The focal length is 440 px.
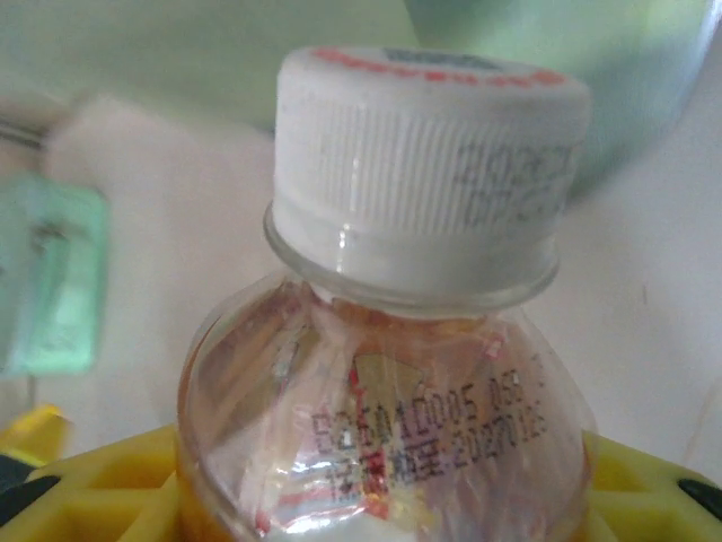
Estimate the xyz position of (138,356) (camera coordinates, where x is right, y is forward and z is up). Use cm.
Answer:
(-26.3, 52.6, -10.2)

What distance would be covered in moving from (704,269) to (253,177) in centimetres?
37.5

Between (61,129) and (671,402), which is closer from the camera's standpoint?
(671,402)

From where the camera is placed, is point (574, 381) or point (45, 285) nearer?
point (574, 381)

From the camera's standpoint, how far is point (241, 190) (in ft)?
1.499

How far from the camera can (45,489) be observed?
0.198 feet

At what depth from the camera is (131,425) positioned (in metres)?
0.519

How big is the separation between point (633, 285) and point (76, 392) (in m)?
0.661

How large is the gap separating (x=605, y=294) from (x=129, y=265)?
527 mm

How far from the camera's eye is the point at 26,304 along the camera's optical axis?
50.6 cm

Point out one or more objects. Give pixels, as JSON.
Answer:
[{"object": "white cap", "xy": [423, 181]}]

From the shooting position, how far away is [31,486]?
6.1cm

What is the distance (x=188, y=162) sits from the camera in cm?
51.2

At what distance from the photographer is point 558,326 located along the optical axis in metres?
0.280

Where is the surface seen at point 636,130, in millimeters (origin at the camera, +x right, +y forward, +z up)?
(148, 234, 75)

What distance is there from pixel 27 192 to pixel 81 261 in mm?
102

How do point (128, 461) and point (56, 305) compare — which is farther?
point (56, 305)

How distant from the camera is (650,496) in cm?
5.9
